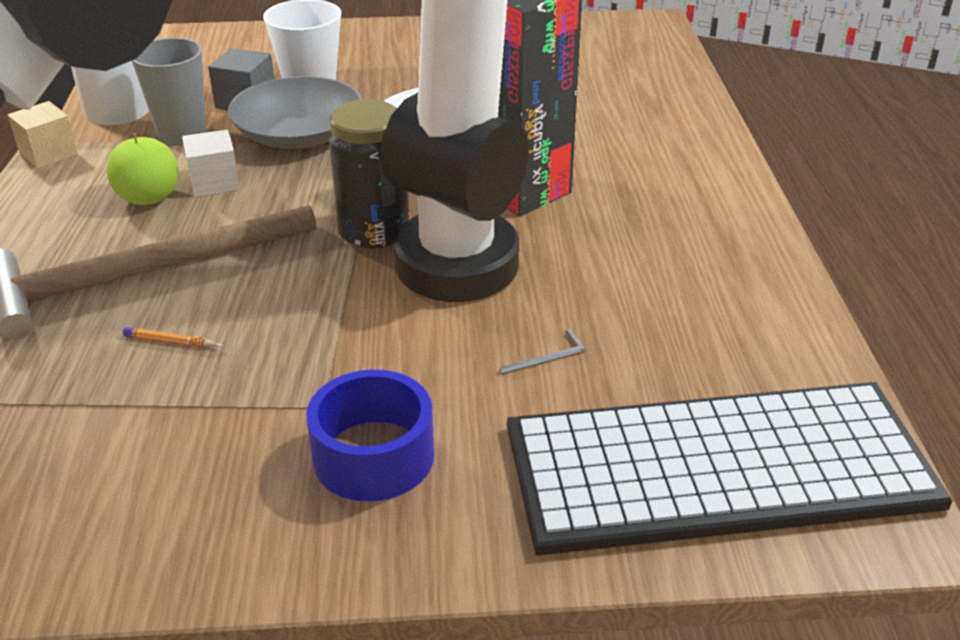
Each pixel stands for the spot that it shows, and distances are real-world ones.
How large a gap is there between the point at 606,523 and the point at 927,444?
1504 mm

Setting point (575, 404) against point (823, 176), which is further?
point (823, 176)

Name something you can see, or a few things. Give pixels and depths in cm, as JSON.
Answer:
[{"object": "hammer", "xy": [134, 263], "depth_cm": 99.1}, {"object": "jar", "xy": [363, 175], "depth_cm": 98.5}]

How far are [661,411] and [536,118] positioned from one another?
342 mm

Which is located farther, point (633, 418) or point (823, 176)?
point (823, 176)

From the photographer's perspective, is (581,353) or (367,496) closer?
(367,496)

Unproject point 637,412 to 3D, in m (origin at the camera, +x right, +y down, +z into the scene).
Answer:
(0.122, 0.072, 0.832)

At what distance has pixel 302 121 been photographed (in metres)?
1.241

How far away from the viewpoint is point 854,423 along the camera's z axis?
82.1 centimetres

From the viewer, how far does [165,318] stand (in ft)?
3.134

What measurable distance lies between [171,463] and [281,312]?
0.194 m

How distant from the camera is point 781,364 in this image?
2.963ft

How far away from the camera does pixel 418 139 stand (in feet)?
2.991

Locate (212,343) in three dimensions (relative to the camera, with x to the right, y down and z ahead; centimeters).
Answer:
(-22.8, 2.0, 91.7)

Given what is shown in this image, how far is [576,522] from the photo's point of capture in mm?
745

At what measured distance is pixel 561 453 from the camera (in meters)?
0.798

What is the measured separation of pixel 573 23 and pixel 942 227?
1935 mm

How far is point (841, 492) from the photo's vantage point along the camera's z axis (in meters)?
0.765
